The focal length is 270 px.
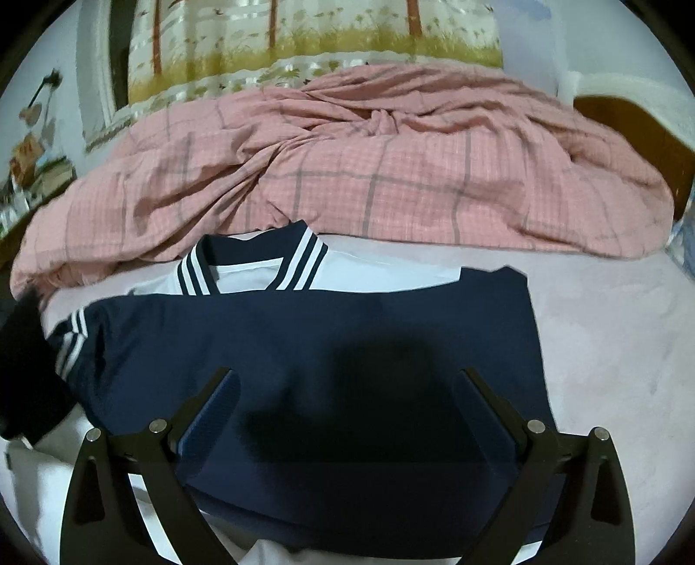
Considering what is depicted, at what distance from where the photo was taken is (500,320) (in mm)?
205

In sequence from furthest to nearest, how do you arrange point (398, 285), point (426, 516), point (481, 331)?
point (398, 285) > point (481, 331) > point (426, 516)

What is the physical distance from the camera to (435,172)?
0.29m

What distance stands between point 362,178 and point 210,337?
0.25 metres

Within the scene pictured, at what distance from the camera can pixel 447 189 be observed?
295 mm

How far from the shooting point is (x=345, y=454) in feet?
0.50

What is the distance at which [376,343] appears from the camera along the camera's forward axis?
21.1cm

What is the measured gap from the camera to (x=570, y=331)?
0.21m

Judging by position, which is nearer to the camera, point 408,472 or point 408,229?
point 408,472

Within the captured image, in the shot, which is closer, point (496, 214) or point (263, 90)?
point (496, 214)

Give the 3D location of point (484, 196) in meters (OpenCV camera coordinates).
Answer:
(0.176, -0.124, 0.295)

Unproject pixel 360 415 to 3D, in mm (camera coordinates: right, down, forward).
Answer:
(10, 85, 172)

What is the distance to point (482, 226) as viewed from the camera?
0.31 meters

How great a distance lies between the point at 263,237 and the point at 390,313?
182mm

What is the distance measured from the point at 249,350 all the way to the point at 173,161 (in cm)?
32.8

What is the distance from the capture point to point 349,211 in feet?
1.07

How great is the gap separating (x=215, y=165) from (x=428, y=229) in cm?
32.6
